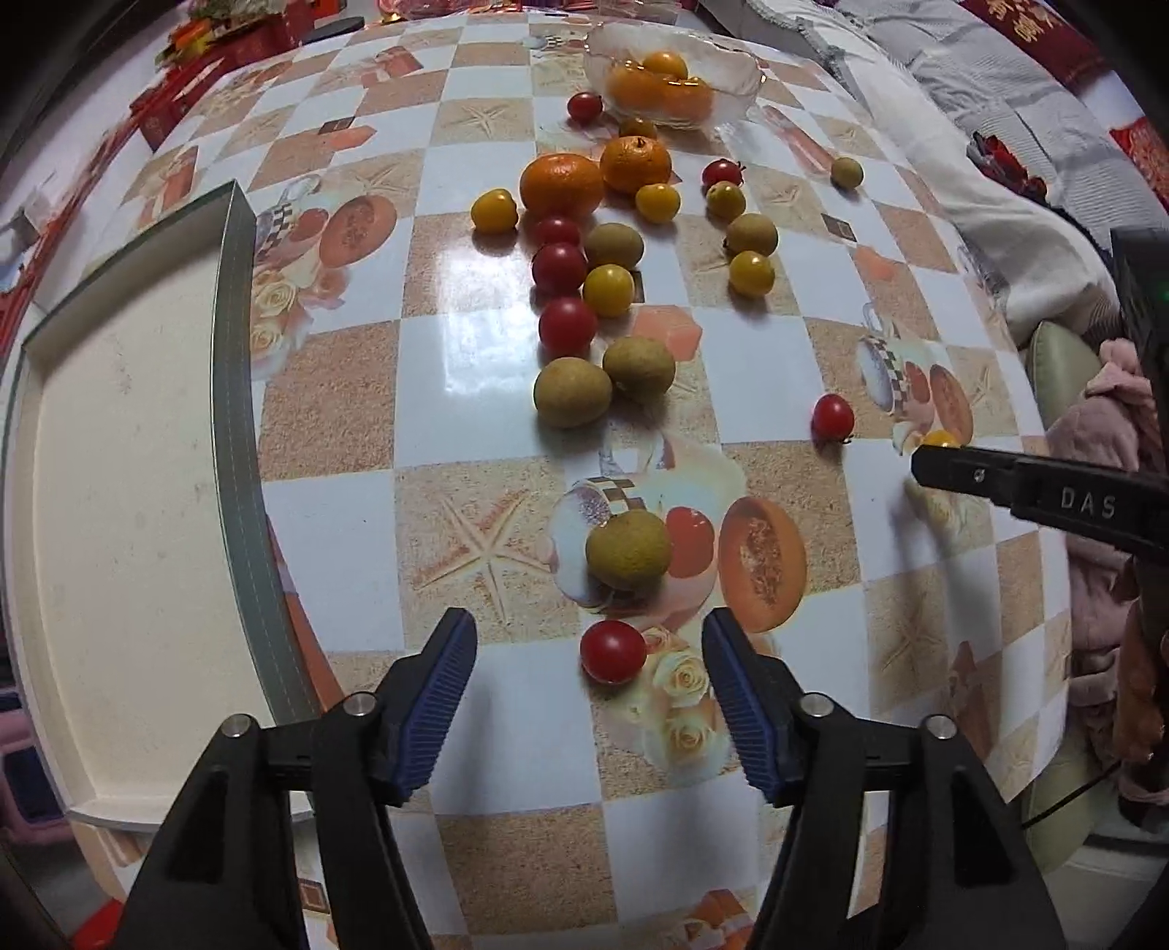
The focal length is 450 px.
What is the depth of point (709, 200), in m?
0.197
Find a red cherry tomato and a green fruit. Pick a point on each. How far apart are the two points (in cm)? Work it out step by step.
Red cherry tomato: at (614, 651), depth ≈ 13.7 cm
Green fruit: at (627, 552), depth ≈ 14.0 cm
Offset across the image ≈ 3.2 cm
Depth offset = 14.0 - 13.7 = 0.3 cm
Distance = √(offset across the image² + depth offset²) = √(3.2² + 0.3²) = 3.2 cm
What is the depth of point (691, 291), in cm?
19.0
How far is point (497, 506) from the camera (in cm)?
15.8
